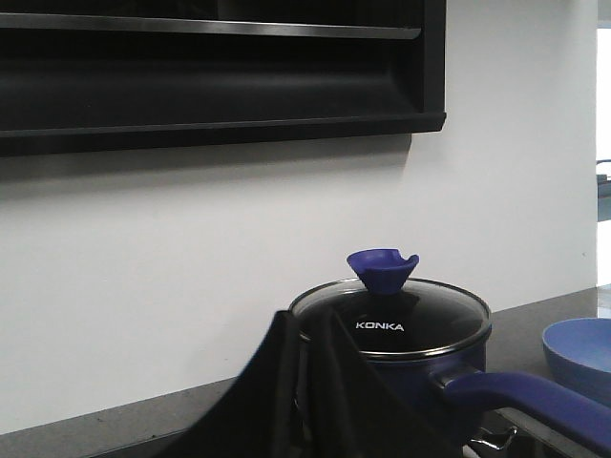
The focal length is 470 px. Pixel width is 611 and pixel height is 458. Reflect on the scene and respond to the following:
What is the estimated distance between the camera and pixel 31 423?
0.55 m

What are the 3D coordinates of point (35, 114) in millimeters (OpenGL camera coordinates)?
(-268, 95, -471)

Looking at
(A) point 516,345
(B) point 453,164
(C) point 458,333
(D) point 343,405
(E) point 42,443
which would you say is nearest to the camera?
(D) point 343,405

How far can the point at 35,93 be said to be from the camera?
0.47 m

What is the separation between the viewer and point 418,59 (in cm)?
60.0

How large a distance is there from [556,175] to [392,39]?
38.4 centimetres

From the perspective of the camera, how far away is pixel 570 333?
1.840 ft

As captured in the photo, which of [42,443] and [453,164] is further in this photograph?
[453,164]

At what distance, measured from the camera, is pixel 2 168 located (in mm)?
508

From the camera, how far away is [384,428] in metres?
0.06

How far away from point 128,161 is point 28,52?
145 millimetres

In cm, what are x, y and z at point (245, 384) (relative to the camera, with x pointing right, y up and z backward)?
(-0.9, -2.7, -7.2)

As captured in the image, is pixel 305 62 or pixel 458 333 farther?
pixel 305 62

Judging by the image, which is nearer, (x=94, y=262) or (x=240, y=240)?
(x=94, y=262)

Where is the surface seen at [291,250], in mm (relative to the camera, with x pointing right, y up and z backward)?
(-20, -55, -631)

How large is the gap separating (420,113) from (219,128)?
26.0cm

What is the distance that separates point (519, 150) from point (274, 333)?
0.74m

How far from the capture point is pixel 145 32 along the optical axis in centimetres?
49.6

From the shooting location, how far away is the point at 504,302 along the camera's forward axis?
2.515 feet

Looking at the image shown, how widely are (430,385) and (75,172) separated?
0.43 metres

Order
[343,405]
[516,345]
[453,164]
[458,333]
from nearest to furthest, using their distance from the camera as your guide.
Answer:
1. [343,405]
2. [458,333]
3. [516,345]
4. [453,164]

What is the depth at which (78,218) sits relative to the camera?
0.54 meters

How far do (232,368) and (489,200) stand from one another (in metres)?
0.46
